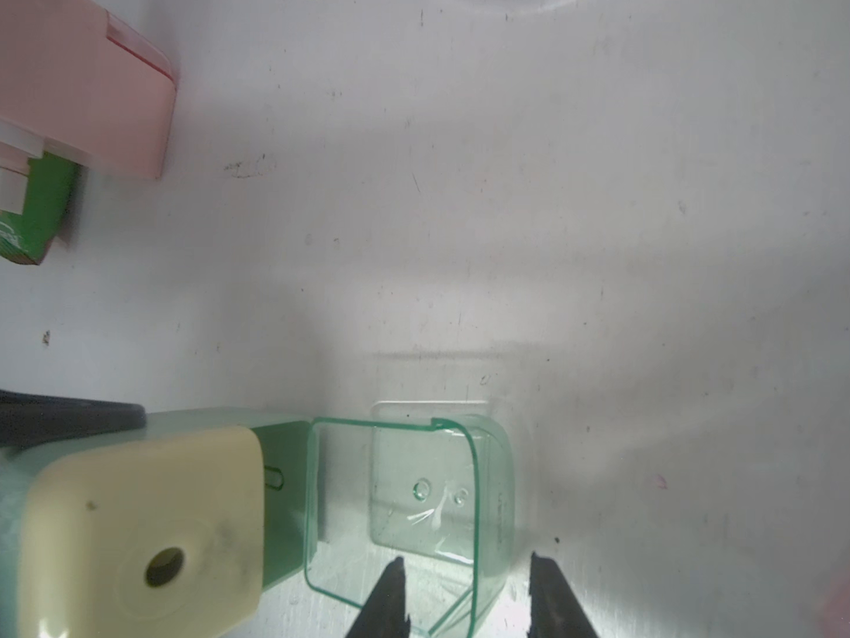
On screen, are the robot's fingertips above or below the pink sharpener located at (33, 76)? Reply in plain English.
In the image, the robot's fingertips are below the pink sharpener located at (33, 76).

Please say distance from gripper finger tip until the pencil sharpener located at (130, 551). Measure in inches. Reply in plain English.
It measures 3.2 in.

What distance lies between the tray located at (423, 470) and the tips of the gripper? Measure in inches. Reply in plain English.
About 1.8 in from the tray located at (423, 470).

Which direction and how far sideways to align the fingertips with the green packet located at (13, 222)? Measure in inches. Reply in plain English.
Close to 9.8 in to the left.

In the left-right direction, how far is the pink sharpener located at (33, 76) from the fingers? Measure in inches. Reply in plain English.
Close to 7.0 in to the left.

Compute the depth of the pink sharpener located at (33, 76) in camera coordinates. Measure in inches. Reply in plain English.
I'd say 6.6 in.

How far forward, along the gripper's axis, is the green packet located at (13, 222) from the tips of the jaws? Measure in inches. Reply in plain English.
That'd be 6.6 in.

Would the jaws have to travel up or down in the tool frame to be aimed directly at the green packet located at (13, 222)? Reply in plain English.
Go up.

